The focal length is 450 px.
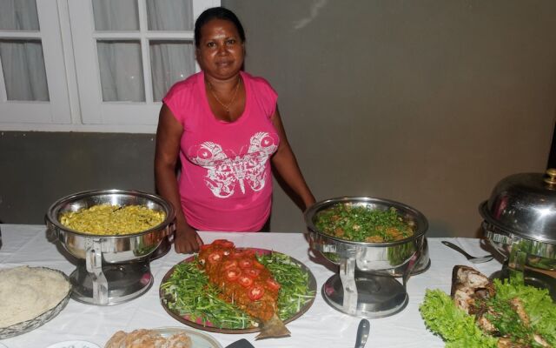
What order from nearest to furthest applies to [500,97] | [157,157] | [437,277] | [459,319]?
1. [459,319]
2. [437,277]
3. [157,157]
4. [500,97]

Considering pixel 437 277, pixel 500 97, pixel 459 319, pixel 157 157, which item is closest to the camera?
pixel 459 319

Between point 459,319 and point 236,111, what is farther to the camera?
point 236,111

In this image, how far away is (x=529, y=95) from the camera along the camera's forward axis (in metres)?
3.69

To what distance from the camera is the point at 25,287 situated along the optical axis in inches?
67.4

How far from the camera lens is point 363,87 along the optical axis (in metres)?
3.65

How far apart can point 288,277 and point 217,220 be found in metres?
0.91

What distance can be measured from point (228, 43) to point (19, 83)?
245 cm

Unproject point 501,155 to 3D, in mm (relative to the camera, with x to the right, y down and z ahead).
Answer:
(1920, -160, 3830)

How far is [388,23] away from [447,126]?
99 cm

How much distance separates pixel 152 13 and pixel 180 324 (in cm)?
275

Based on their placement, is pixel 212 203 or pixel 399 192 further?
pixel 399 192

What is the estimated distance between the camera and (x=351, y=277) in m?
1.76

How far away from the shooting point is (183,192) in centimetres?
276

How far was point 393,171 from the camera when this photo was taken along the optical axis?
3873 millimetres

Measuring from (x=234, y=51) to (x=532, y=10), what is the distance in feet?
8.37

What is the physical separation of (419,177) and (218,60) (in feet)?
7.38

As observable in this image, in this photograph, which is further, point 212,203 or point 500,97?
point 500,97

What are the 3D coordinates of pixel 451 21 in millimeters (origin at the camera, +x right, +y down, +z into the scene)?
(1358, -1195, 3496)

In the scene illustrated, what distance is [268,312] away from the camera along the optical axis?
5.43ft

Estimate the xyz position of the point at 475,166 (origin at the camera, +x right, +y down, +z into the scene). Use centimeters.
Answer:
(171, -6, 386)

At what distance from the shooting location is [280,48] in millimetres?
3545

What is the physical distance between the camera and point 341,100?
3682 millimetres
